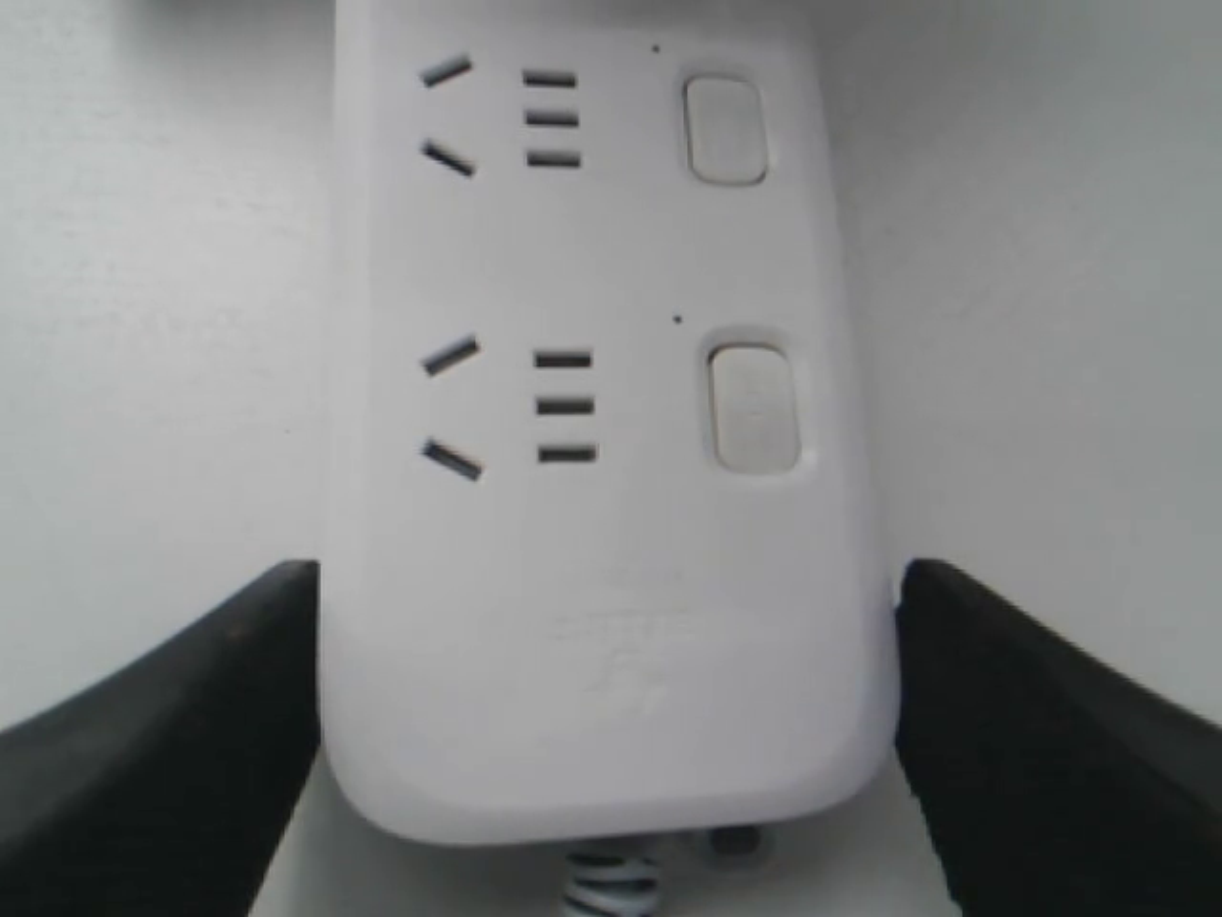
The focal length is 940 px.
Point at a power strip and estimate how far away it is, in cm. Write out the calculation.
Location: (608, 597)
Endpoints: (333, 422), (860, 422)
Size in the image = 860 - 333 = 527 px
Physical size ~ 7.0 cm
Distance = focal length * physical size / size in the image = 940 * 7.0 / 527 = 12.5 cm
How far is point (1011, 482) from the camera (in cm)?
15.7
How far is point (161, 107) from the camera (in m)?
0.154
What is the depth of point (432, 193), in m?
0.128
